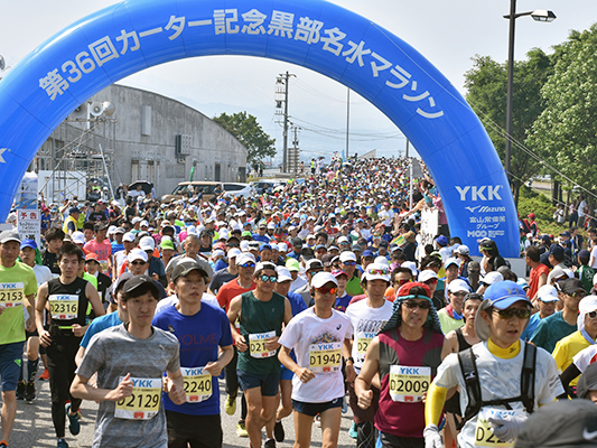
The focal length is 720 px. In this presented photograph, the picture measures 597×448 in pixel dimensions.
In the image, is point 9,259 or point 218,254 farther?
point 218,254

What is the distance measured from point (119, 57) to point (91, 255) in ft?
26.1

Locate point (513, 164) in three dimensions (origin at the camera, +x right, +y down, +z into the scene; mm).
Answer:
(12285, -3423, 41090)

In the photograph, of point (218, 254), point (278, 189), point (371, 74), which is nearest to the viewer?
point (218, 254)

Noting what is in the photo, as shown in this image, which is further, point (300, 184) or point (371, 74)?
point (300, 184)

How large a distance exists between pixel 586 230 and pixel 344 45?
62.7ft

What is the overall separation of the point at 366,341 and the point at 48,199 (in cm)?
2301

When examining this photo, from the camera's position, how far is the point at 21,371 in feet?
25.7

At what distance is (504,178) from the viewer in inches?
574

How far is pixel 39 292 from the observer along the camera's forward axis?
6.41 m

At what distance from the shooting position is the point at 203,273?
4.69 metres

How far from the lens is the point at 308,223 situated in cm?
1897

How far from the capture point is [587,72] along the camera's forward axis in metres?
31.4

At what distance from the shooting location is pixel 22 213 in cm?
1318

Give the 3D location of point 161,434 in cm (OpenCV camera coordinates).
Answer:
(-73, 113, 388)

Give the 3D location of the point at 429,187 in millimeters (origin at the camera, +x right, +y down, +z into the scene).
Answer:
(3519, -977, 19325)

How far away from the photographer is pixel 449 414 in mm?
3812

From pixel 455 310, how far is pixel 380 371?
80.4 inches

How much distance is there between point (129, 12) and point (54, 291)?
390 inches

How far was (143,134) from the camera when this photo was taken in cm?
4296

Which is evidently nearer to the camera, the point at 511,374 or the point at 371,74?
the point at 511,374

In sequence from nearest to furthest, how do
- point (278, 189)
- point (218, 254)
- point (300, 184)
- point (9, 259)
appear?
point (9, 259) → point (218, 254) → point (278, 189) → point (300, 184)

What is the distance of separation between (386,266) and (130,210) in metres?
12.3
